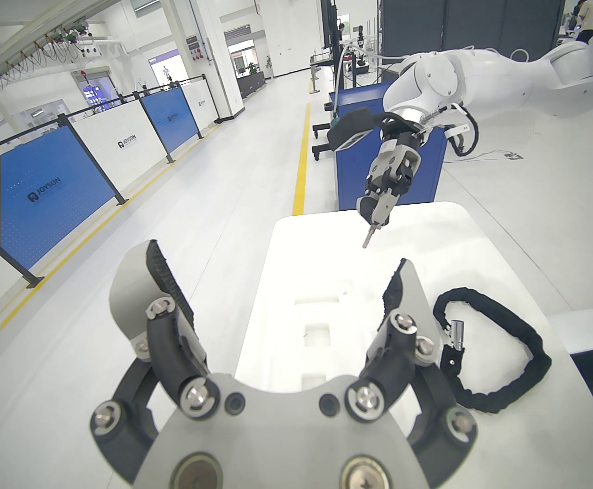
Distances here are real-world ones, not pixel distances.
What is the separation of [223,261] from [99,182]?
2.40 m

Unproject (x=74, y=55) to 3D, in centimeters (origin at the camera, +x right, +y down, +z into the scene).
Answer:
(-468.1, -431.7, 435.1)

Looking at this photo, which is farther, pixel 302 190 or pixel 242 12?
pixel 242 12

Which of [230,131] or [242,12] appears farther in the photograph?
[242,12]

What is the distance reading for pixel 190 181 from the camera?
3.04 metres

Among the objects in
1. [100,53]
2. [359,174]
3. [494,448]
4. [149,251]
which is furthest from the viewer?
[100,53]

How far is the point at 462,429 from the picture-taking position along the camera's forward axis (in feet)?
0.20

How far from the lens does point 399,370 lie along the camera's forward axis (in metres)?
0.07

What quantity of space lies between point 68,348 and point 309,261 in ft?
5.51

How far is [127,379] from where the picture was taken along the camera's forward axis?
77mm

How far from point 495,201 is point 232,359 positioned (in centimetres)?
200.9

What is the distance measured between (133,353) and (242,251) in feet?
2.92

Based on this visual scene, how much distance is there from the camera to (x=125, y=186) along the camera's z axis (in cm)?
310.9

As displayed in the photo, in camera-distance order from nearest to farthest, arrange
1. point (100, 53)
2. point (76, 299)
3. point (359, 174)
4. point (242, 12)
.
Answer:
point (359, 174) → point (76, 299) → point (100, 53) → point (242, 12)

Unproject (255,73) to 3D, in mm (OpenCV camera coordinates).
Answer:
(-826, -5208, 6402)

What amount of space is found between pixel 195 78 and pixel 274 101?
6.520 ft

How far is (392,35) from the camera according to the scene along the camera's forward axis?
261.5 centimetres

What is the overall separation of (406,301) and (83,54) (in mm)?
7758

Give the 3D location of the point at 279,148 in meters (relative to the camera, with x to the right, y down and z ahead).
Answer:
(-0.060, -1.452, 3.204)

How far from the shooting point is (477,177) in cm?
174.9

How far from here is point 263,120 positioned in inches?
189.43

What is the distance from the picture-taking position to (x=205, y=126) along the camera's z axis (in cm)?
500.1

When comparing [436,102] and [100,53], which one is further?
[100,53]
